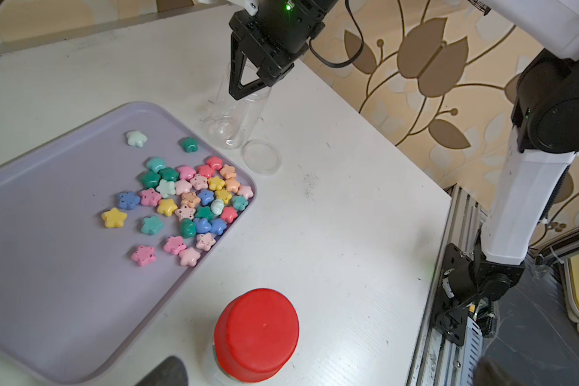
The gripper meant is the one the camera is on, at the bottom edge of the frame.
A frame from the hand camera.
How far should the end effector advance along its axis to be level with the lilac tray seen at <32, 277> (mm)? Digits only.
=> 164
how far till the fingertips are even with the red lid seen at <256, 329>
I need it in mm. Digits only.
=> 109
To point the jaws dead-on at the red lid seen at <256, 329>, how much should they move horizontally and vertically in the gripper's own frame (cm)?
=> 6.2 to the left / 10.3 down
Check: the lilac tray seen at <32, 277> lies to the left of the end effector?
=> Yes
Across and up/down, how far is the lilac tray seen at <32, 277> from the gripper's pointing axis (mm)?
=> 296 to the left / 97 down
